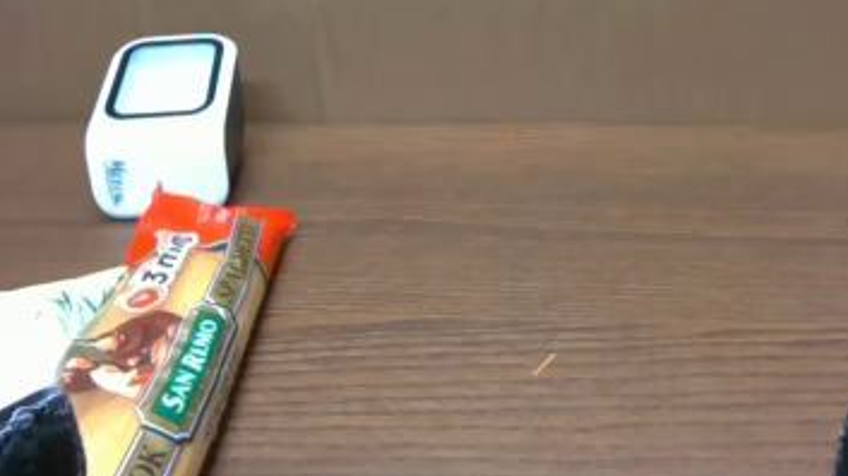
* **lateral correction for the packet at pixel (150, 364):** left
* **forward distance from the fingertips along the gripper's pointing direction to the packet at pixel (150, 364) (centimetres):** 19.1
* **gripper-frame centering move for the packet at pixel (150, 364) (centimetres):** 13.1 left, then 14.8 down
